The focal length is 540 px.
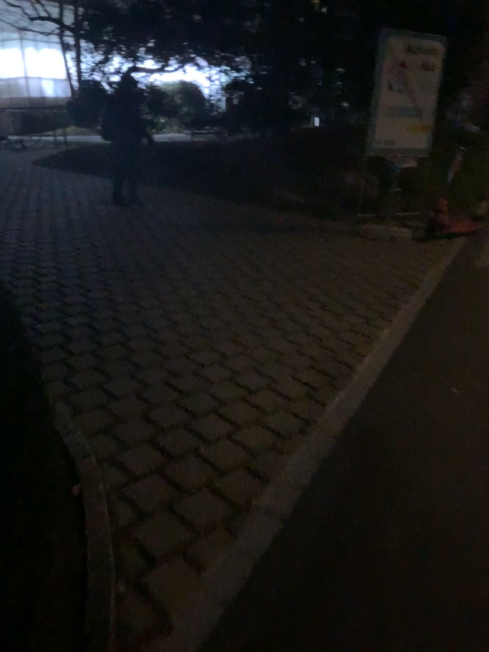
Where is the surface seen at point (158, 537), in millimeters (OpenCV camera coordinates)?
(-301, 770, 1915)

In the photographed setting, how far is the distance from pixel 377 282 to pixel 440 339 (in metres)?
1.28

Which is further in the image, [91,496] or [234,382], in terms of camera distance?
[234,382]

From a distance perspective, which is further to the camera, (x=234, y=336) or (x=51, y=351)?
(x=234, y=336)

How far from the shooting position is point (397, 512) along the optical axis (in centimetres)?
208

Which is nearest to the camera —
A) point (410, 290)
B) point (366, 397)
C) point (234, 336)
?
point (366, 397)

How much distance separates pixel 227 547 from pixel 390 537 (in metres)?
0.59

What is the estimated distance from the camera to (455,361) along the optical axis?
132 inches

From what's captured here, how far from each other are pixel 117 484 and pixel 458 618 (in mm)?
1277

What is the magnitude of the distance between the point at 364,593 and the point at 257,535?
16.5 inches

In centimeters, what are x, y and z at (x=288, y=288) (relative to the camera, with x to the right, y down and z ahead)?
(38, -26, 460)

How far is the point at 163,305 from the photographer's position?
4.09 m

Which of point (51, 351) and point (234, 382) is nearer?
point (234, 382)

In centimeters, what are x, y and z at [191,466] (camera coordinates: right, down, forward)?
(-22, 63, 231)

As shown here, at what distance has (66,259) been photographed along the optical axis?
498cm

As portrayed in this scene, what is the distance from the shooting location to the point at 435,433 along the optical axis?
8.54 ft

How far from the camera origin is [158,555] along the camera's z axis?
1841 millimetres

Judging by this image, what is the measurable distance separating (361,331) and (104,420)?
1.97m

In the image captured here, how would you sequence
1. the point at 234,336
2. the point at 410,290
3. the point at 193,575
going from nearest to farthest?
the point at 193,575 → the point at 234,336 → the point at 410,290

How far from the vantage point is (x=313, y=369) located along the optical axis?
3.22 metres

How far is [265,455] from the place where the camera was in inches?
94.9

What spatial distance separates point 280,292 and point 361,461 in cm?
225

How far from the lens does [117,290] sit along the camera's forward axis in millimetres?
4344
